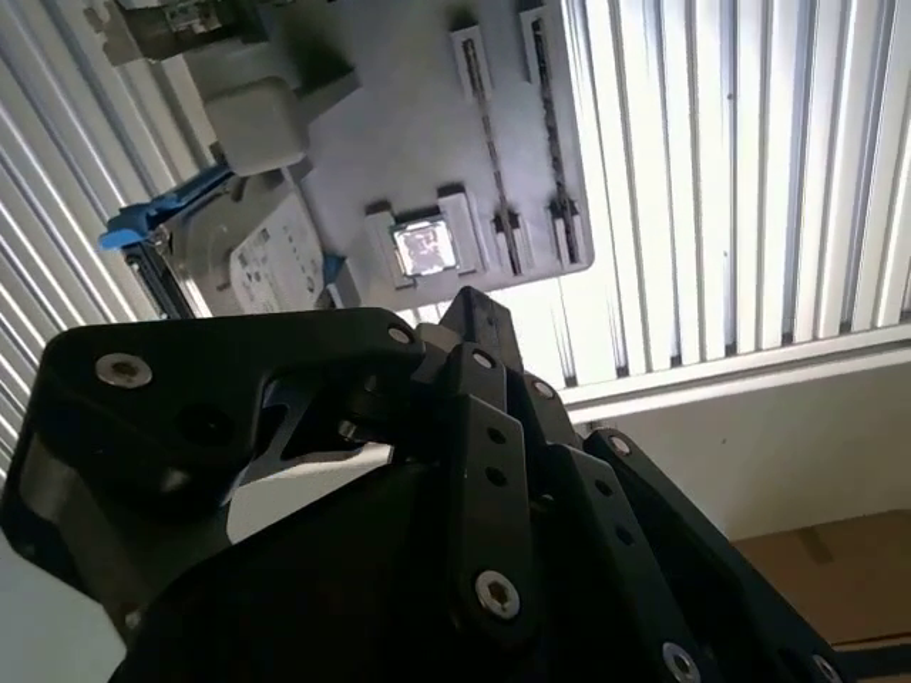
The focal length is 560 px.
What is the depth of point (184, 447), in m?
0.067
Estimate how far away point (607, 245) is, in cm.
37.0
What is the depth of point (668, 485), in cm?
10.8
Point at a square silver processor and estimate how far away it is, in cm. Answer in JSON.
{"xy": [424, 249], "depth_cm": 35.2}
